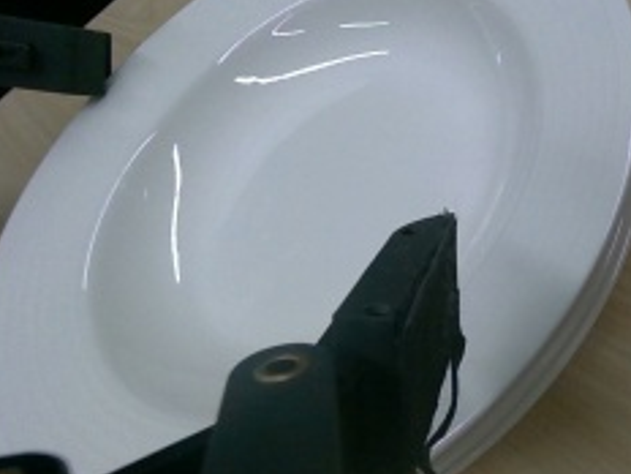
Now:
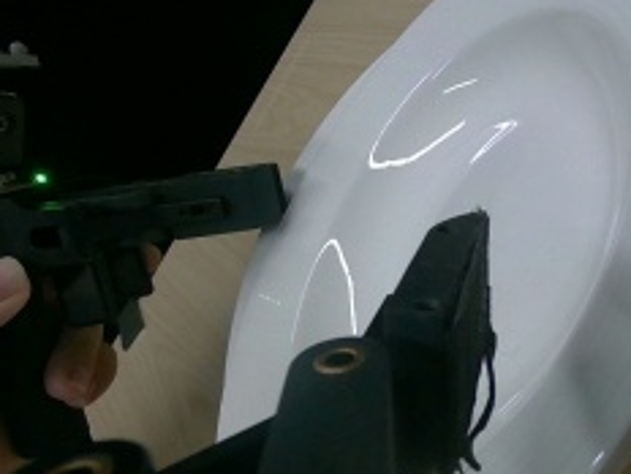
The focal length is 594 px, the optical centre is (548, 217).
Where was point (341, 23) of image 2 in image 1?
out of view
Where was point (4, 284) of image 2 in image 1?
out of view
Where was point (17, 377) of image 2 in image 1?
out of view
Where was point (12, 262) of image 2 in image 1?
out of view
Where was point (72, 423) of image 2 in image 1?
out of view
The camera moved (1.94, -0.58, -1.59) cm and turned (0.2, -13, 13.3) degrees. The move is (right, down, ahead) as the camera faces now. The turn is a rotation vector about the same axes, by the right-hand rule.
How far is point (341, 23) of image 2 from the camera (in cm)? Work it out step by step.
In image 1: out of view, so can't triangulate
Depth by eye ≈ 42.6 cm
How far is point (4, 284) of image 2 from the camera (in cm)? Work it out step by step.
In image 1: out of view, so can't triangulate
Depth by eye ≈ 19.4 cm
